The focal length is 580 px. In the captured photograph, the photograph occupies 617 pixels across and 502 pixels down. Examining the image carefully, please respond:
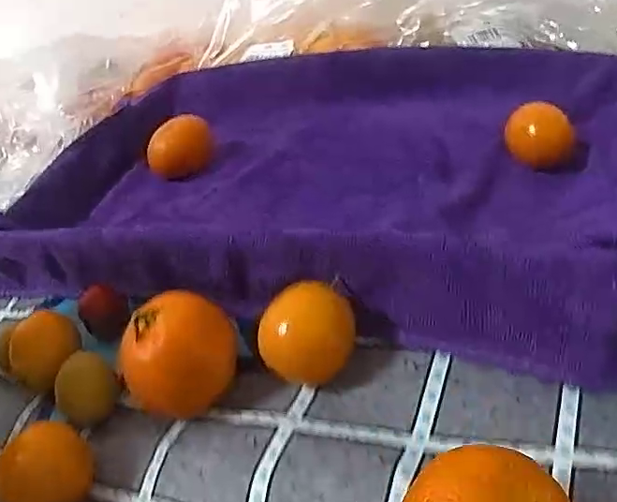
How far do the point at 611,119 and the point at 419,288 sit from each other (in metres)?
0.132

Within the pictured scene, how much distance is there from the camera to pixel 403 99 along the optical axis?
0.353 m

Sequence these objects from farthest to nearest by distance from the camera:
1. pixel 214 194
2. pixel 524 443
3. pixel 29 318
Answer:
pixel 214 194 → pixel 29 318 → pixel 524 443

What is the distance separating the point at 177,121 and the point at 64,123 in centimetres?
18.0

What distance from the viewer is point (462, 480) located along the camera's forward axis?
100 mm

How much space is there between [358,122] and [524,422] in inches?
9.23

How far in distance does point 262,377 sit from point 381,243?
0.206 ft

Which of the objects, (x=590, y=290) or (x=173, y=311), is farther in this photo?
(x=173, y=311)

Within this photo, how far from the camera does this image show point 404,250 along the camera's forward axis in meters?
0.179

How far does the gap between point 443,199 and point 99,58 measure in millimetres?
392

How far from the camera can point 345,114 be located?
36.3 cm

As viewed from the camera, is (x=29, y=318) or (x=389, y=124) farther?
(x=389, y=124)

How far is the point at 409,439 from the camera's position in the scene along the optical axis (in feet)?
0.527

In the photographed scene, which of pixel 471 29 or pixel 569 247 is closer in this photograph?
pixel 569 247

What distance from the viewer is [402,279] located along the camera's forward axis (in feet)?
0.598

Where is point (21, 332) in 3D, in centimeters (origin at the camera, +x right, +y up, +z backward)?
(-12.7, -2.6, -22.9)

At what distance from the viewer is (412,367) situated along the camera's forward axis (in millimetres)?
183

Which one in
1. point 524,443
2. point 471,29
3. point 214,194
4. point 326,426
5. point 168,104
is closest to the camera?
point 524,443

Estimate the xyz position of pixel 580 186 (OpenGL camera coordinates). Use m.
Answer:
(0.111, 0.031, -0.224)

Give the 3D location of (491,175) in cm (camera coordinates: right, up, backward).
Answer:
(8.1, 3.6, -25.6)

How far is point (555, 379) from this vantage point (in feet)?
0.525

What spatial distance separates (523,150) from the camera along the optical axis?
0.828 feet

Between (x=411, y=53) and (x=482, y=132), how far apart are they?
8.6 cm
